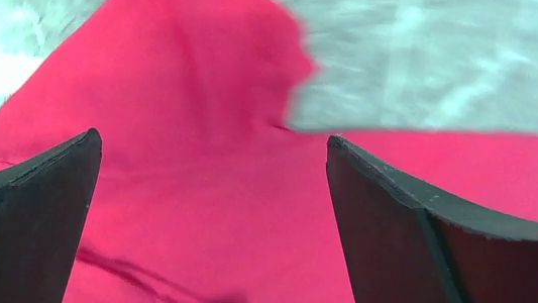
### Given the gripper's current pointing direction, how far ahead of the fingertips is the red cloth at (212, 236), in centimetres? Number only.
2.0

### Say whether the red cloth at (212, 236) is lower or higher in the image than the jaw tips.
lower

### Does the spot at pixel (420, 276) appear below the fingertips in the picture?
yes

